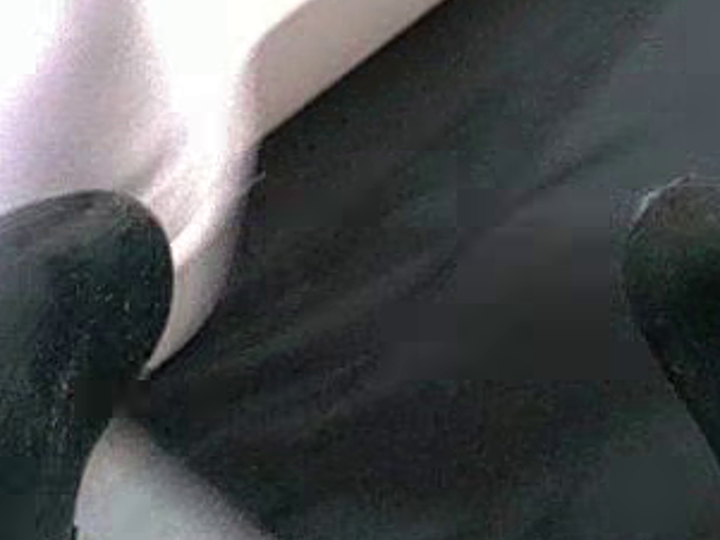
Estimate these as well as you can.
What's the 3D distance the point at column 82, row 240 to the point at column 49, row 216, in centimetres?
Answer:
0.4cm
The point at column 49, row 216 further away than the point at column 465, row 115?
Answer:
no
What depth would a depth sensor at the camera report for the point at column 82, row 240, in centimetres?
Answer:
8.2cm
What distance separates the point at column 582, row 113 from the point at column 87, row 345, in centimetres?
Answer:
19.1cm
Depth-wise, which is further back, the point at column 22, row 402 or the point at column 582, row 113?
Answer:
the point at column 582, row 113
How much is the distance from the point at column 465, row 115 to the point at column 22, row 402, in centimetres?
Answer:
18.6cm
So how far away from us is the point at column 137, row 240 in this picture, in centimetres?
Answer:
9.1cm
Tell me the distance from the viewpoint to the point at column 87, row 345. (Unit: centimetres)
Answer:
8.0cm
